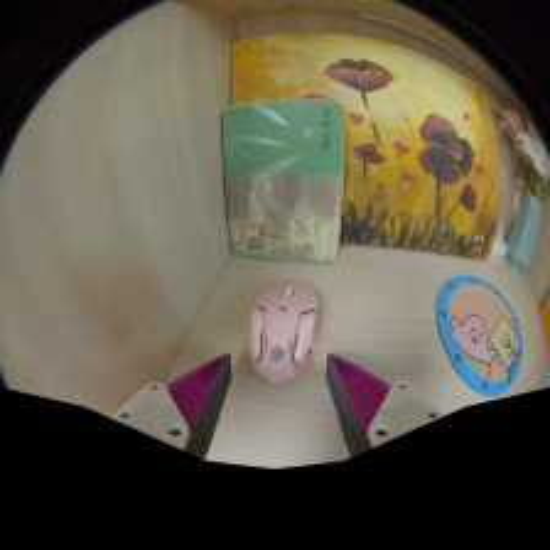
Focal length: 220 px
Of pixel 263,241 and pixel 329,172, pixel 329,172 is higher.
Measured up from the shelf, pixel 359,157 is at 14.5 centimeters.
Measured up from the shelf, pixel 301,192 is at 10.3 centimeters.
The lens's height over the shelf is 19.9 centimeters.
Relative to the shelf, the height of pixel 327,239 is 3.9 centimeters.
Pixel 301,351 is 2.7 centimeters above the shelf.
